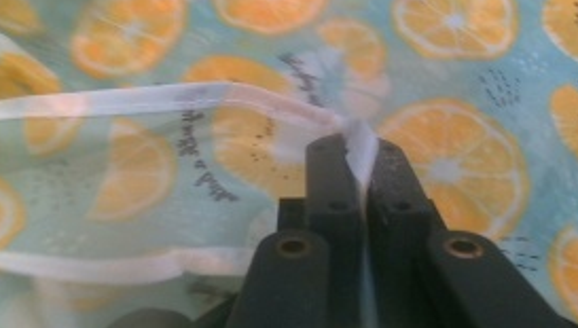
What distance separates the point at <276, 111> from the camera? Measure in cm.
About 15.6 centimeters.
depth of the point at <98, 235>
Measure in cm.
It's 14.0 centimeters away.
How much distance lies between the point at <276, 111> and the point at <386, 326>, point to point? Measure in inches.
The distance is about 3.6 inches.
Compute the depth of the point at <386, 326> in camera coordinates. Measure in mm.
It's 81 millimeters away.
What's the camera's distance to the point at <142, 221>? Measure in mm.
Depth: 143 millimeters.
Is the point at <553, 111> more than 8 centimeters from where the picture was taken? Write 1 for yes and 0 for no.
1
